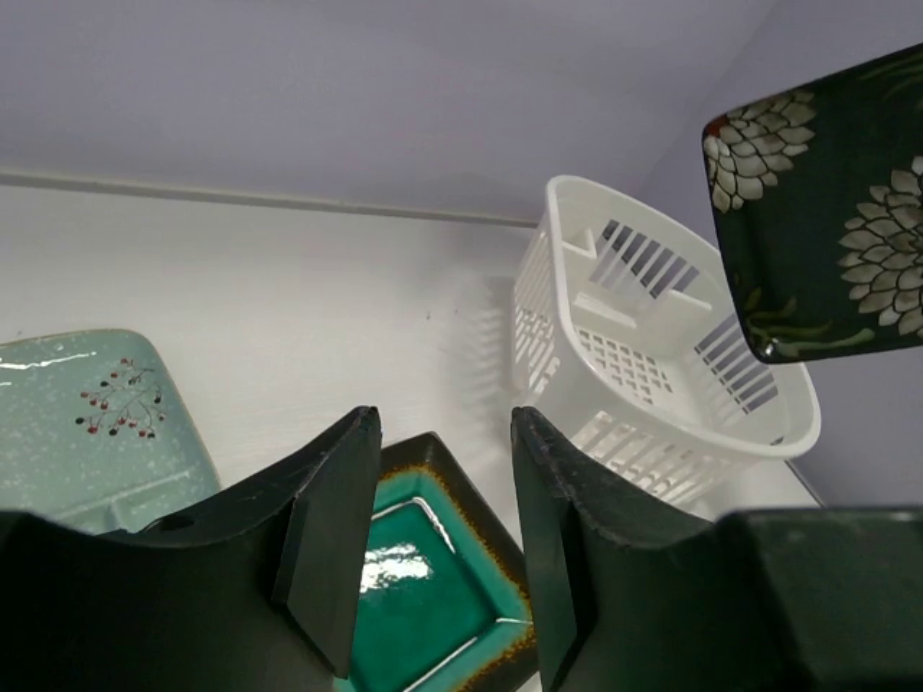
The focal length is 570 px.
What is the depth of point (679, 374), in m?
0.795
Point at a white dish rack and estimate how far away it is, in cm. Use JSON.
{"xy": [649, 359], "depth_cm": 80.2}
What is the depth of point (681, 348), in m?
0.795
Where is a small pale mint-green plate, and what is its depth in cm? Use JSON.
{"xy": [87, 427], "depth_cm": 41.0}
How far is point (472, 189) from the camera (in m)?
0.874
